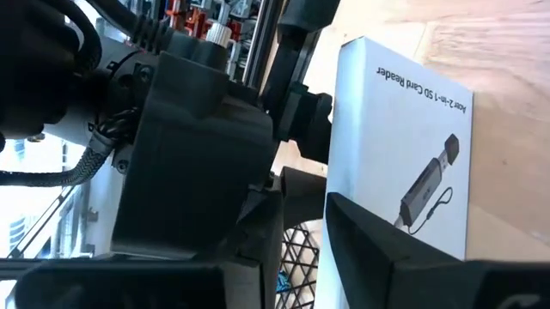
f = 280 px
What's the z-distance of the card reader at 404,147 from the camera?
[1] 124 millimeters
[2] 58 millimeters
1
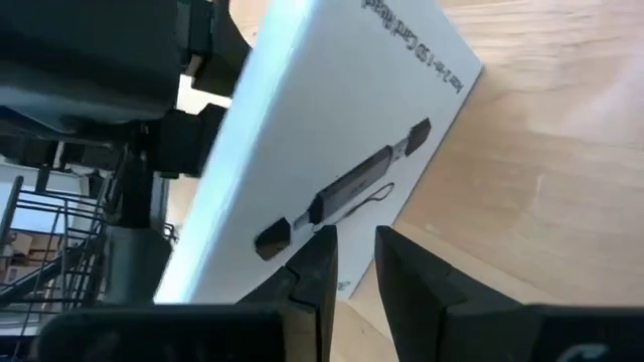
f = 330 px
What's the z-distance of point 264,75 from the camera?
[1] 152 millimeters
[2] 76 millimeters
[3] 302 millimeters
2
